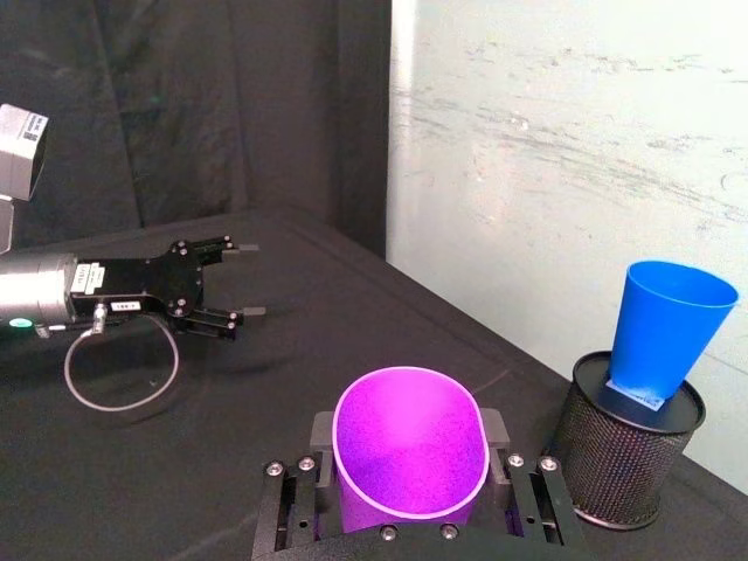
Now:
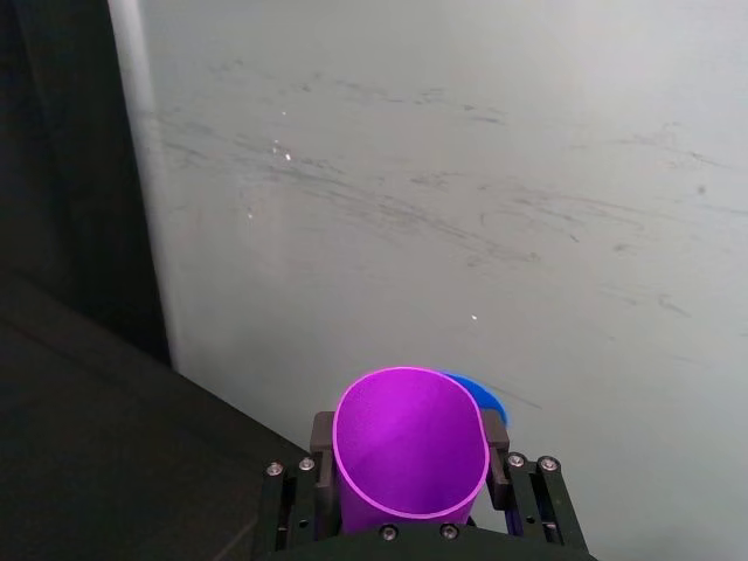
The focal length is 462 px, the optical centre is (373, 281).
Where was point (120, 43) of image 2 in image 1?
[395, 35]
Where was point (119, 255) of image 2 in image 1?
[366, 207]
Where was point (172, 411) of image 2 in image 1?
[421, 306]
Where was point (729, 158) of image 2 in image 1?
out of view
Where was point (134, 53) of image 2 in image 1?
[403, 42]
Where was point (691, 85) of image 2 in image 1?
out of view
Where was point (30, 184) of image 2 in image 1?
[322, 142]
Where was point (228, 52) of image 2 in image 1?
[484, 36]
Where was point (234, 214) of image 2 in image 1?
[465, 178]
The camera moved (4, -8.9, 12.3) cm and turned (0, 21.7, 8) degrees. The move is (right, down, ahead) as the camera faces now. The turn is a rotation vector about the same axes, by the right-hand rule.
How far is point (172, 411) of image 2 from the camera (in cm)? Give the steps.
Same point in image 1: (421, 306)
Lens distortion: small
Without the rotation = (421, 306) rotated by (0, -21.7, -8) degrees = (246, 312)
Disparity in y = 312 − 411 = -99 px
Pixels from centre = 312 − 281 = 31 px
Depth = (focal length × move down − pixels from centre × move ahead) / disparity = (462 × (-8.9) − 31 × 12.3) / (-99) = (-4111.8 − 381.3) / (-99) = -4493.1 / (-99) = 45.4 cm
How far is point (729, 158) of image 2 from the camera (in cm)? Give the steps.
Same point in image 1: out of view, so can't triangulate
Estimated depth ≈ 38.8 cm
